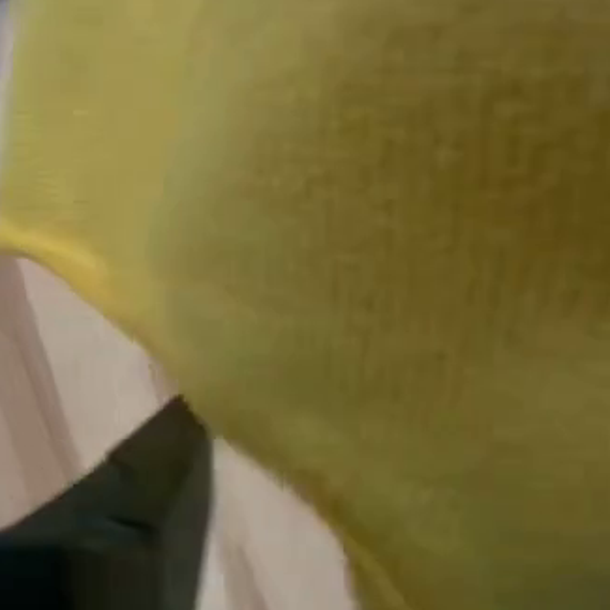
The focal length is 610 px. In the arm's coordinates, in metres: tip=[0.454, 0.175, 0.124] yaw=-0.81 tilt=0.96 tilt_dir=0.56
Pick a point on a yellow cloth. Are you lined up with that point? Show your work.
Yellow cloth: pixel (421, 184)
Where the gripper would land, going straight down: (286, 401)
Offset right in the picture ≈ -0.008 m (measured in the arm's xy plane; from this camera angle, the point appears right of the landing spot)
Offset up in the picture ≈ -0.002 m
Picture right, in the arm's axes = (cos(yaw), sin(yaw)) = (cos(-0.81), sin(-0.81)) = (0.689, -0.724)
Picture up, in the arm's axes = (-sin(yaw), cos(yaw)) = (0.724, 0.689)
Move = offset right × picture right + offset up × picture up = -0.008 × (0.689, -0.724) + (-0.002) × (0.724, 0.689) = (-0.007, 0.004) m
Target = tip + move = (0.454, 0.175) + (-0.007, 0.004) = (0.447, 0.179) m
Distance to move = √((-0.007)² + 0.004²) = 0.008 m
Lined up (within 0.02 m)? 0.008 < 0.02, so yes
